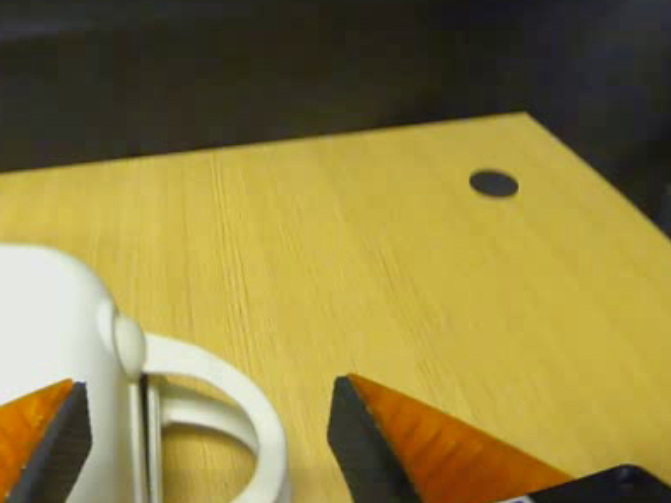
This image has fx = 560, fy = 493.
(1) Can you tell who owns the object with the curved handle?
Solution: No, I can't tell who owns it from the photo.
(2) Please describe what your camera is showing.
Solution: I see a light wooden tabletop with a round dark hole near its far corner, against a dark background. A white mug-like object with a curved handle is at the lower left, and the tips of my gripper's two fingers show along the bottom edge.
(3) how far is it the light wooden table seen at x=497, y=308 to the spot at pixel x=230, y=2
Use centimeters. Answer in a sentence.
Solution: It comes to 39.0 centimetres.
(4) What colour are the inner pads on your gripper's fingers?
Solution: The pads on my gripper's fingers are orange.
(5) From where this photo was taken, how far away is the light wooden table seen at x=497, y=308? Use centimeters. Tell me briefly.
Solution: Maybe 42.9 centimetres.
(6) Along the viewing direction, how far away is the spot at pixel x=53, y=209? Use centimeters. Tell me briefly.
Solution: Estimated at 48.2 centimetres.
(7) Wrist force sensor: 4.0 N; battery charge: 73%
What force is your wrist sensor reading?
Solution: My wrist force sensor is reading 4.0 N.
